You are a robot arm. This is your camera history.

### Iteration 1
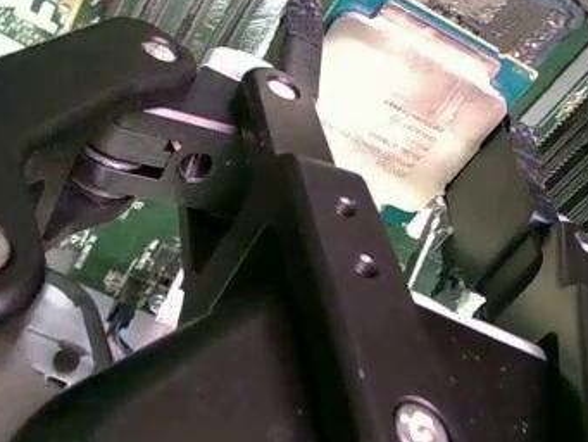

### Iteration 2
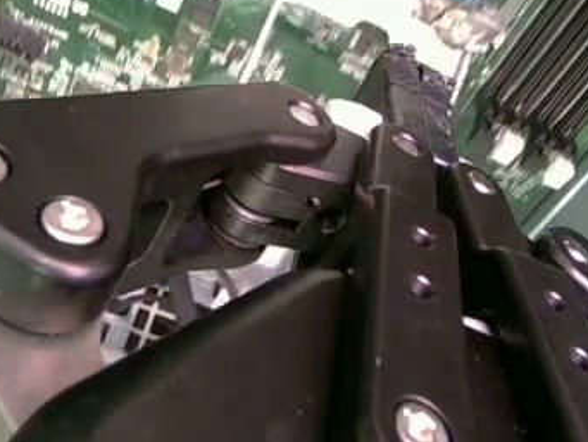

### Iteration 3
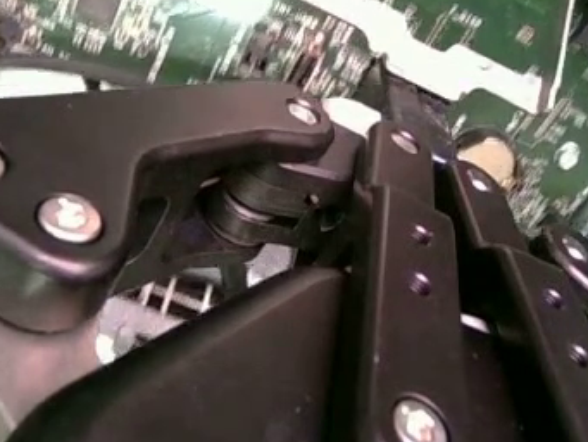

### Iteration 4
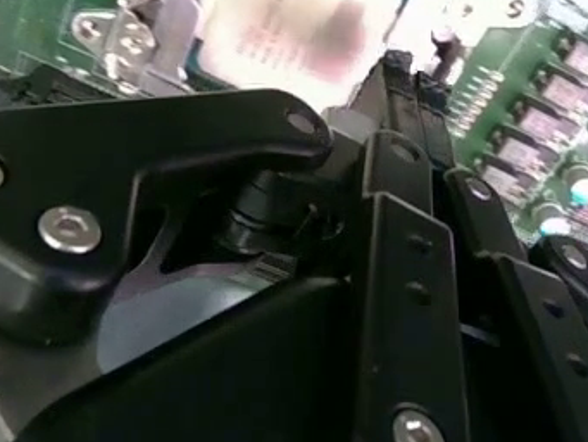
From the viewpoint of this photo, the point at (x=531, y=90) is 0.176 m away.
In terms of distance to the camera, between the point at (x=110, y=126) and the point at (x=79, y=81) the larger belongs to the point at (x=79, y=81).
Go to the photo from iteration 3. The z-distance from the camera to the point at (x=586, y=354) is 0.085 m.
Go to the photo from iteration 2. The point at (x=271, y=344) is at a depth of 0.075 m.
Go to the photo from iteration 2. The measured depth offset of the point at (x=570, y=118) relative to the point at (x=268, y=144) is 0.116 m.
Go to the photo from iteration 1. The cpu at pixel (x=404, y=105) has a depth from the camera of 0.143 m.
